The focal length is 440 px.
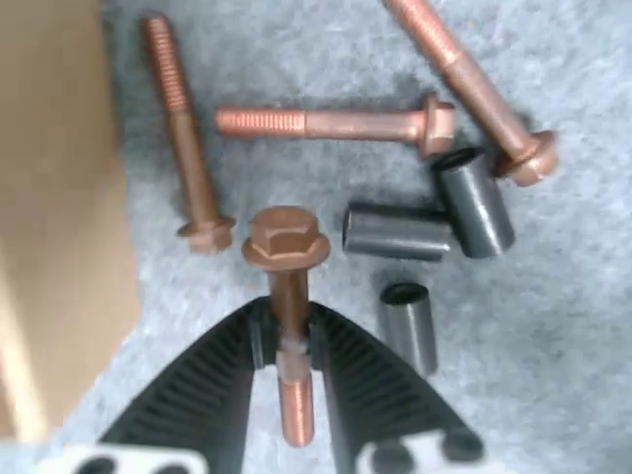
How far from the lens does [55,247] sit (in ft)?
0.39

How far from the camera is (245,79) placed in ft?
0.47

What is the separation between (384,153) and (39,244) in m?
0.11

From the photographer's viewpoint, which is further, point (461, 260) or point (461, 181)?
point (461, 260)

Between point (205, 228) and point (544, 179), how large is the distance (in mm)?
117

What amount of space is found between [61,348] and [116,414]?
9.4 centimetres

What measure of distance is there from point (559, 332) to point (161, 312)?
0.16m

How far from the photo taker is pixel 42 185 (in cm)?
11.2

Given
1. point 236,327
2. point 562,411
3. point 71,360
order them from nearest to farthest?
point 236,327, point 71,360, point 562,411

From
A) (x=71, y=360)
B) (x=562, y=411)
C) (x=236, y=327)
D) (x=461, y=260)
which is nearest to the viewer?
(x=236, y=327)

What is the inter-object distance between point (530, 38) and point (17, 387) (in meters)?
0.17

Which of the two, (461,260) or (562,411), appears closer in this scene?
(461,260)

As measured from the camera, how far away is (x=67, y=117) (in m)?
0.12

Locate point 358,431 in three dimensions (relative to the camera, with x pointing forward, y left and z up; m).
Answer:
(0.078, -0.008, -0.034)

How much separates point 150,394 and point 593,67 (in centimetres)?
15.5

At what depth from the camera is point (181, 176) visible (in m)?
0.15

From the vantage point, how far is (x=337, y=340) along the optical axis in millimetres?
105

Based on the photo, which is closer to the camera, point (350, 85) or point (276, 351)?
point (276, 351)

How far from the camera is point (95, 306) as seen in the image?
0.14 meters

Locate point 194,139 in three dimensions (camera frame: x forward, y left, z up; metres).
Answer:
(0.146, 0.039, 0.032)

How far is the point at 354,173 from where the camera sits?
0.16m

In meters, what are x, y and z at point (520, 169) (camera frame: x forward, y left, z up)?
(0.138, -0.064, 0.021)

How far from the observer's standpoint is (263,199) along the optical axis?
161mm
